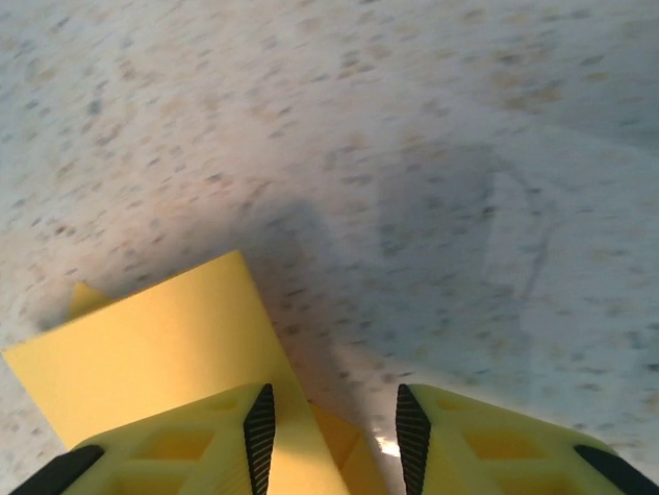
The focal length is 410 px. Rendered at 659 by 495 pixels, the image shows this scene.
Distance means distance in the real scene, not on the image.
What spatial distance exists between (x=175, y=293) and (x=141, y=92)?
0.199 ft

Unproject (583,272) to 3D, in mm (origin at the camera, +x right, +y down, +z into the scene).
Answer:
(59, 6, 94)

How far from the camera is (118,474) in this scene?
2.19 inches

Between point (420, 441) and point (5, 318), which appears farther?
point (5, 318)

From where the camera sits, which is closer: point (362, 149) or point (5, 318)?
point (362, 149)

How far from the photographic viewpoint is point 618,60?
8.7 centimetres

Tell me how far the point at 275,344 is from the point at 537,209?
0.224 feet

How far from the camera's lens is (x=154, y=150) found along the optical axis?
4.54 inches

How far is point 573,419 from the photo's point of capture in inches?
3.90

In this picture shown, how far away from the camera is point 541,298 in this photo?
97mm

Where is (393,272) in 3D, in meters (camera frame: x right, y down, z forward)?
(0.016, 0.006, 0.104)

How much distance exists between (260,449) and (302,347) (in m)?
0.04

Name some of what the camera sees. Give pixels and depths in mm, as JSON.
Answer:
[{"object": "paper", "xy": [152, 343], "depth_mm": 95}]

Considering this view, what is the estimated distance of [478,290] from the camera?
10.0 centimetres

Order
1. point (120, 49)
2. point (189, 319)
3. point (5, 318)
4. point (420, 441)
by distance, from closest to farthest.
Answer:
point (420, 441) → point (189, 319) → point (120, 49) → point (5, 318)

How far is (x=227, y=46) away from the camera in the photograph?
0.349 ft

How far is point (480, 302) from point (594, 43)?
0.06m

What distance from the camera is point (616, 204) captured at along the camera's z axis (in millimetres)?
91
